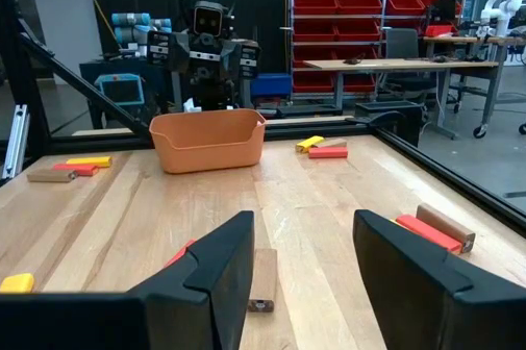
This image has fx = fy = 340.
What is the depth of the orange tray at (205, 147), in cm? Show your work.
True size ≈ 18.1 cm
Edge pixels: (154, 145), (262, 136)
Size in the image = √((262 - 154)² + (145 - 136)²) = 108 px
Depth = focal length · true size / size in the image = 340 · 18.1 / 108 = 57.0 cm
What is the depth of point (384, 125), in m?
0.780
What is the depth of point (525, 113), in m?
3.996
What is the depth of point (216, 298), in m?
0.063
